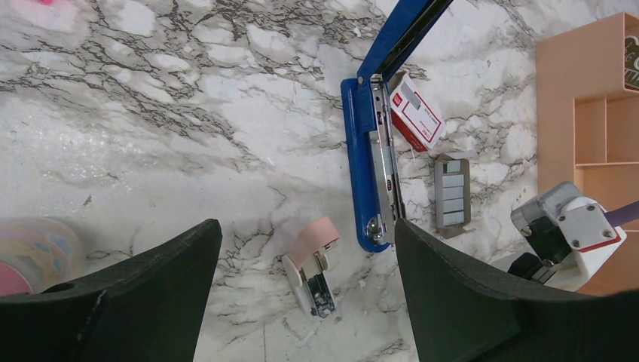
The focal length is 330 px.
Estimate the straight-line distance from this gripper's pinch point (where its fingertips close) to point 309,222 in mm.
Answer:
117

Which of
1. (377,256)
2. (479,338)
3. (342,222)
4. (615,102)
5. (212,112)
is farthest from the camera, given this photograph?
(615,102)

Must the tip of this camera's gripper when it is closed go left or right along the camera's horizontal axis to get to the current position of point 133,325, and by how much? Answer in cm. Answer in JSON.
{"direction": "left", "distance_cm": 3.9}

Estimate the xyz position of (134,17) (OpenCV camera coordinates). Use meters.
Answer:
(-0.118, -0.105, 0.203)

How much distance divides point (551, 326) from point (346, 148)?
0.780 ft

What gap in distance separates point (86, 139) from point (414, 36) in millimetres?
219

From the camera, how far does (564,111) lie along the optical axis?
39.7 cm

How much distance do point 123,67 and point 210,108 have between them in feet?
0.18

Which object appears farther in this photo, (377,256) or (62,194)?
(377,256)

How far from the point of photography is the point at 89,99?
0.19m

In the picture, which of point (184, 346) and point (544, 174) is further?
point (544, 174)

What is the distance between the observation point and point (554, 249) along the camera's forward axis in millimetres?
174

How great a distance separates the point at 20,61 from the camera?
17.8 centimetres

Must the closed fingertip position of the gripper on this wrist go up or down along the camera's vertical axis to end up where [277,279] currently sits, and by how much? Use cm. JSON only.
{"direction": "down", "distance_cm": 5.4}

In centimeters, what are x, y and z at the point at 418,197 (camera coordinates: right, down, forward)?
(9.5, 1.3, 32.4)

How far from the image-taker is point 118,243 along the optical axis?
0.20 metres

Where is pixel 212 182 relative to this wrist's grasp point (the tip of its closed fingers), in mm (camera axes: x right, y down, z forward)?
(-70, -20, 79)

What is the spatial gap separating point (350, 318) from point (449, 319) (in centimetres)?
21.6

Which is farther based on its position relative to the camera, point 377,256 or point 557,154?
point 557,154

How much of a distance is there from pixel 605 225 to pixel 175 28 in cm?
27.2

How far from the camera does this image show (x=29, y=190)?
0.18m

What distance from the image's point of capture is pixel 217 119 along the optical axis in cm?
22.9

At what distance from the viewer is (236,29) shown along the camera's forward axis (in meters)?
0.23

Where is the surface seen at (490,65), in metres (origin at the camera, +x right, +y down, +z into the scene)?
(0.195, -0.139, 0.376)

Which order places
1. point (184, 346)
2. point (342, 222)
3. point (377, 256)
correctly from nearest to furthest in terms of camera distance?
point (184, 346) < point (342, 222) < point (377, 256)

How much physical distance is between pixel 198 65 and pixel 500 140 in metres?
0.34

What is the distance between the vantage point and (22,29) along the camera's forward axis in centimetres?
17.8
